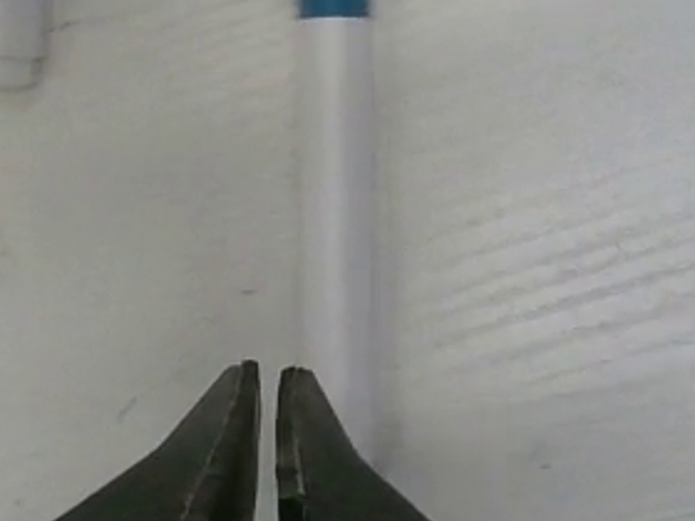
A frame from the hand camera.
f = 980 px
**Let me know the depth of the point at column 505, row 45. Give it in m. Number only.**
0.177

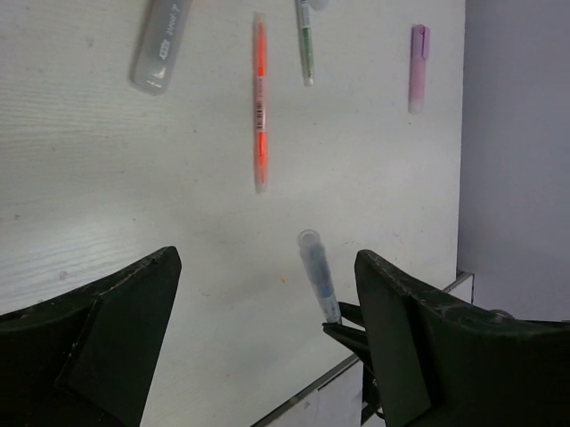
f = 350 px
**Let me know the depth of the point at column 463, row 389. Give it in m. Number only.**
0.062

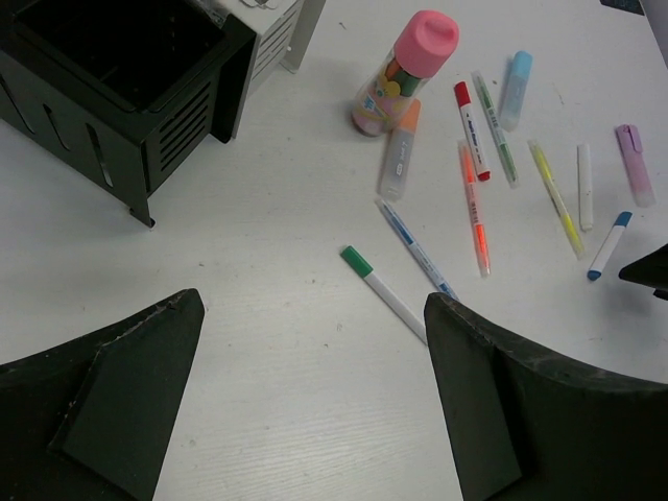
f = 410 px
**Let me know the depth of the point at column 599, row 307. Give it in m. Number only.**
0.465

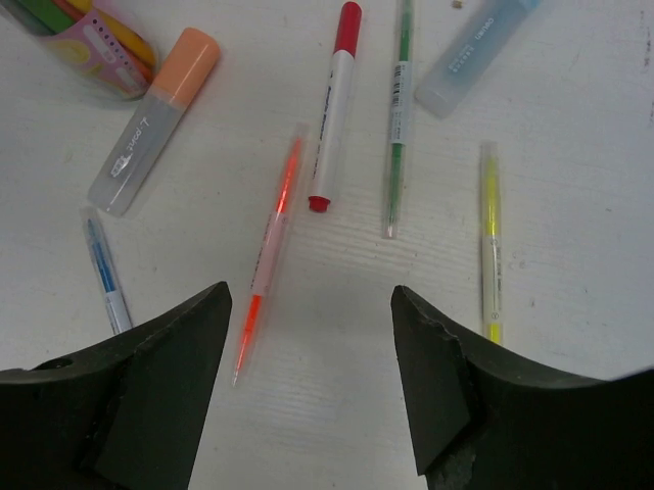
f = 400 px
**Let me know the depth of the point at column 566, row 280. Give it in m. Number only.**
0.223

